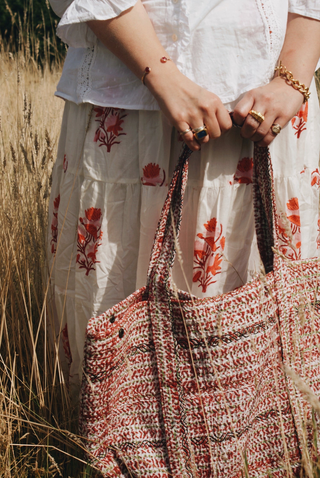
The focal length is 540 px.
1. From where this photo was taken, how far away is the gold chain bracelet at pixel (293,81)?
31.4 in
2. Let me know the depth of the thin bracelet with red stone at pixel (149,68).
29.9 in
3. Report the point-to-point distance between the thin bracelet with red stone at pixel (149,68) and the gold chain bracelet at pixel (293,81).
8.4 in
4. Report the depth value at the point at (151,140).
32.4 in
